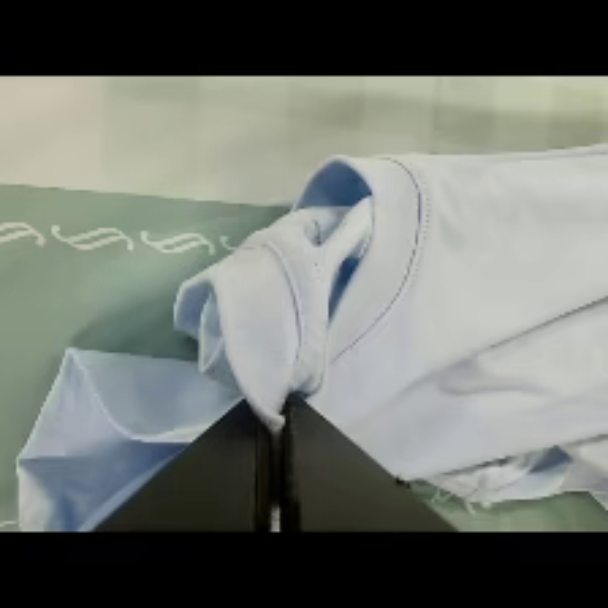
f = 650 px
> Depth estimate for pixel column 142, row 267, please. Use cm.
26.7 centimeters
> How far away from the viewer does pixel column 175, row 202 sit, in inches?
10.7 inches
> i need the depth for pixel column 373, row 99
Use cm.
30.6 centimeters
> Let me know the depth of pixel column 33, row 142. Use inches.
9.8 inches
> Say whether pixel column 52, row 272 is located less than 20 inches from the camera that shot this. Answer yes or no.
yes
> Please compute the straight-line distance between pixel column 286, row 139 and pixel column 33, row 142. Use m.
0.106 meters
